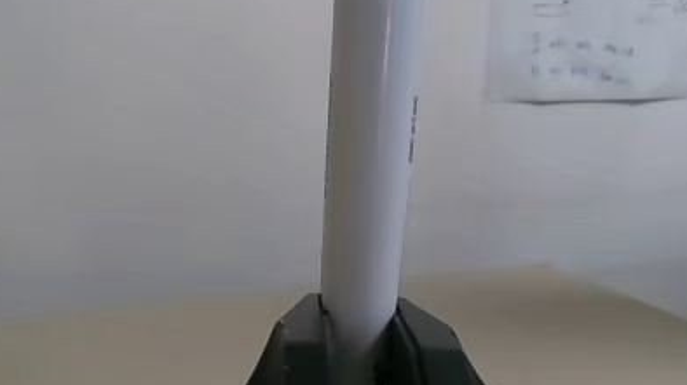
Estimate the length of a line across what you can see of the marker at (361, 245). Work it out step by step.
Physical size ≈ 1.3 cm
Edges: (323, 243), (402, 249)
Size in the image = sqrt((402 - 323)^2 + (249 - 243)^2) = 79 px
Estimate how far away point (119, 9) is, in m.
0.97
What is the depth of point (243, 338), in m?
0.82
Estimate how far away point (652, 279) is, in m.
1.55
